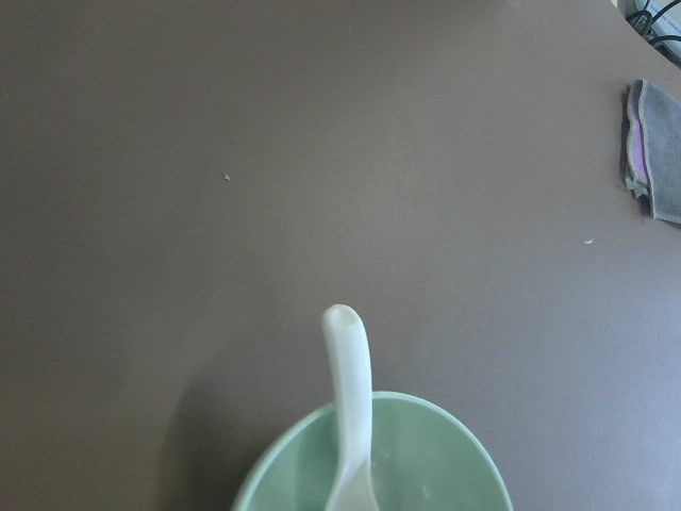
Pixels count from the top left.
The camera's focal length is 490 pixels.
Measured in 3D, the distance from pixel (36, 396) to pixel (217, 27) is 21.6 centimetres.
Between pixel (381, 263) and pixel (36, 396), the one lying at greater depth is pixel (381, 263).
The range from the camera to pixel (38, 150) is 22.9 centimetres.
